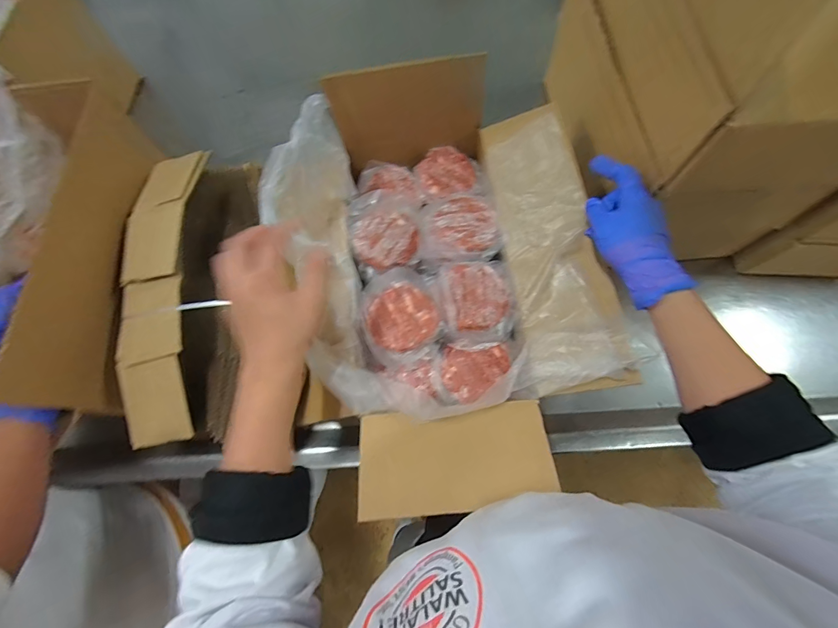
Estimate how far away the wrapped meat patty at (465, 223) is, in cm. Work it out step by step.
Endpoints: (420, 229), (499, 229)
Actual size ~ 11.0 cm
Size in pixels = 499 - 420 = 79 px
Focal length ~ 360 px
Distance = focal length * actual size / size in pixels = 360 * 11.0 / 79 = 50.1 cm
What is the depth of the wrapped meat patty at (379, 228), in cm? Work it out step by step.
Endpoints: (381, 190), (381, 272)
Actual size ~ 11.7 cm
Size in pixels = 272 - 190 = 82 px
Distance = focal length * actual size / size in pixels = 360 * 11.7 / 82 = 51.4 cm
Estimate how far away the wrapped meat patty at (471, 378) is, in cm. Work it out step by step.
Endpoints: (439, 366), (511, 366)
Actual size ~ 9.3 cm
Size in pixels = 511 - 439 = 72 px
Distance = focal length * actual size / size in pixels = 360 * 9.3 / 72 = 46.5 cm
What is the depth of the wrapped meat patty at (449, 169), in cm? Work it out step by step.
Endpoints: (414, 176), (473, 162)
Actual size ~ 9.5 cm
Size in pixels = sqrt((473 - 414)**2 + (176 - 162)**2) = 61 px
Distance = focal length * actual size / size in pixels = 360 * 9.5 / 61 = 56.1 cm
